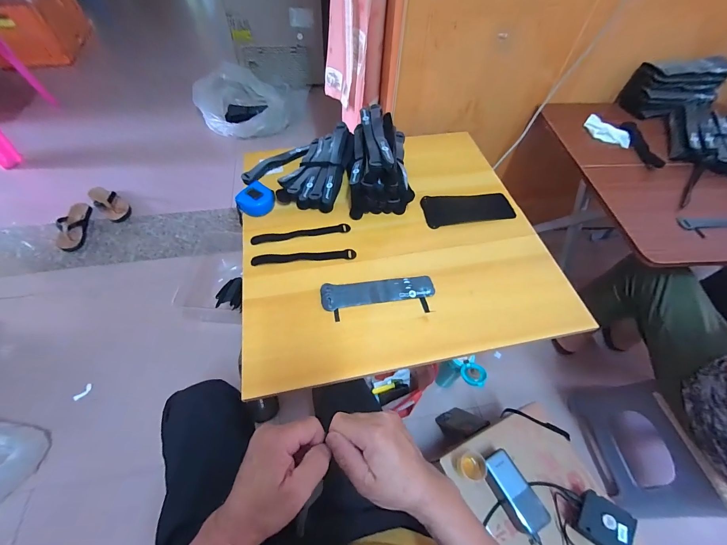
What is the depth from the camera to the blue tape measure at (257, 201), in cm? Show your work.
Opposite edges: (235, 198), (274, 198)
True size across the line of sight ≈ 8.3 cm
Apparent size = 274 - 235 = 39 px
Focal length ≈ 310 px
Distance = focal length * true size / apparent size = 310 * 8.3 / 39 = 66.0 cm
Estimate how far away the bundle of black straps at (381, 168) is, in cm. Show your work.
Opposite edges: (378, 104), (381, 213)
True size across the line of sight ≈ 23.4 cm
Apparent size = sqrt((381 - 378)^2 + (213 - 104)^2) = 109 px
Distance = focal length * true size / apparent size = 310 * 23.4 / 109 = 66.6 cm
